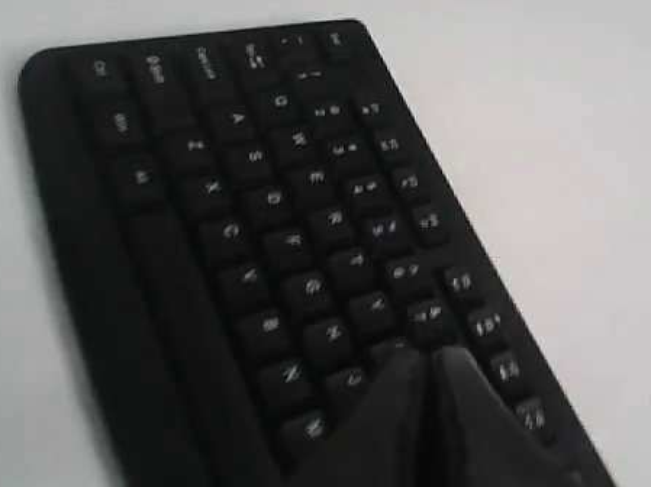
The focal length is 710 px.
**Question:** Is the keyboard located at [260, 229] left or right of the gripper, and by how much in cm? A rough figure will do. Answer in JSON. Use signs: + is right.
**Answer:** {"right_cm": -6}

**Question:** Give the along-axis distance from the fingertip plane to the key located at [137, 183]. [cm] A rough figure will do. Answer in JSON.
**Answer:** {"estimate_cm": 14}

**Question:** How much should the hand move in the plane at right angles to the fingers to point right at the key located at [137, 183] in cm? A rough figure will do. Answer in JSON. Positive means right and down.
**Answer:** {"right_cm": -10, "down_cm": -1}

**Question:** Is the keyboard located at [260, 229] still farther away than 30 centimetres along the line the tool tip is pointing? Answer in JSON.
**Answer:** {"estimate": false}

